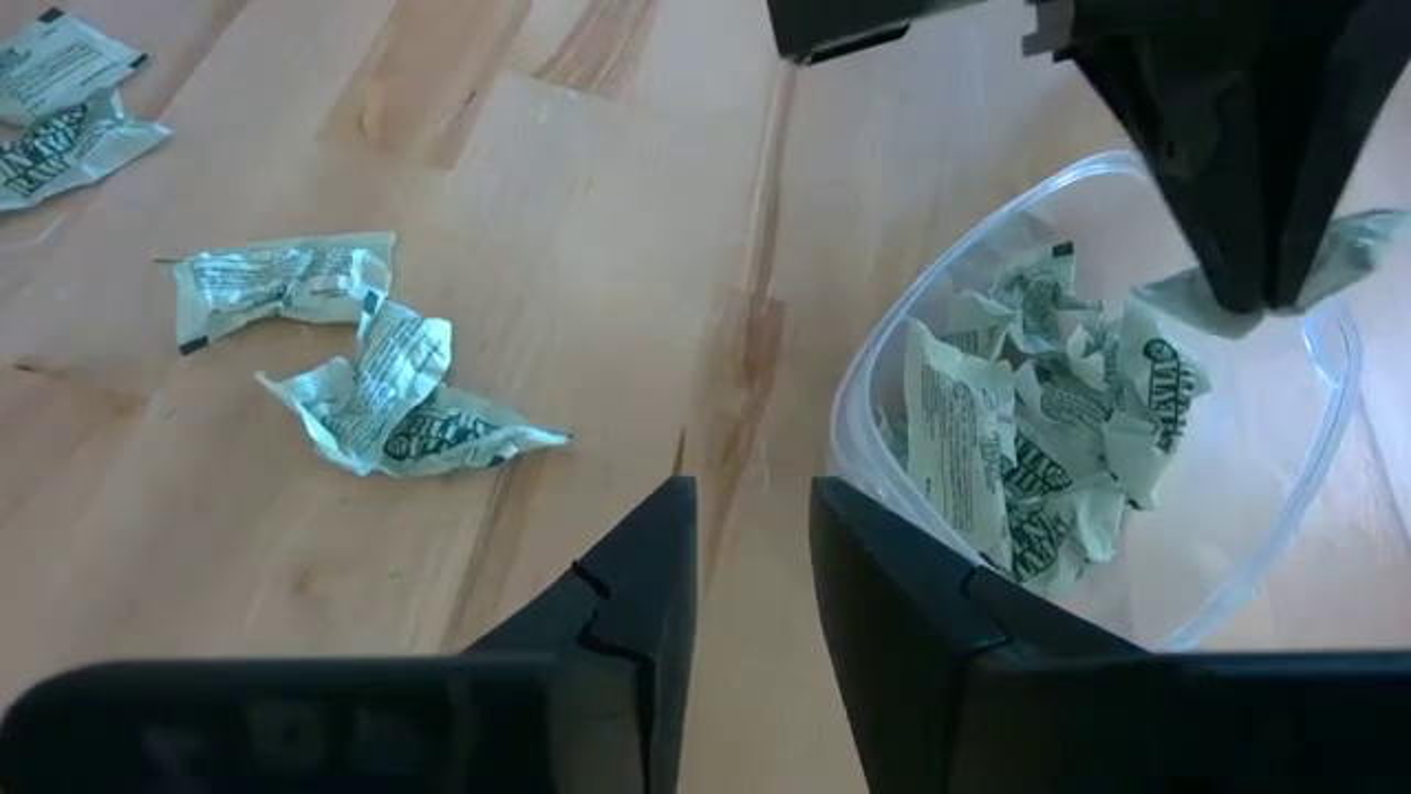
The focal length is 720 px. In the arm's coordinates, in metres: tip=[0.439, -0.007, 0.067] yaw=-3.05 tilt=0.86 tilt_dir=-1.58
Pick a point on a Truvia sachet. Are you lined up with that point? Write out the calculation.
Truvia sachet: at (1348, 250)
Spot straight below the gripper: (704, 617)
Error right in the picture ≈ 0.125 m
Error up in the picture ≈ 0.062 m
Picture right, in the arm's axes = (cos(yaw), sin(yaw)) = (cos(-3.05), sin(-3.05)) = (-0.996, -0.091)
Picture up, in the arm's axes = (-sin(yaw), cos(yaw)) = (0.091, -0.996)
Move = error right × picture right + error up × picture up = 0.125 × (-0.996, -0.091) + 0.062 × (0.091, -0.996) = (-0.119, -0.073) m
New position = tip + move = (0.439, -0.007) + (-0.119, -0.073) = (0.320, -0.080) m
Length of the move = √((-0.119)² + (-0.073)²) = 0.140 m
Lined up (within 0.02 m)? 0.140 ≥ 0.02, so no
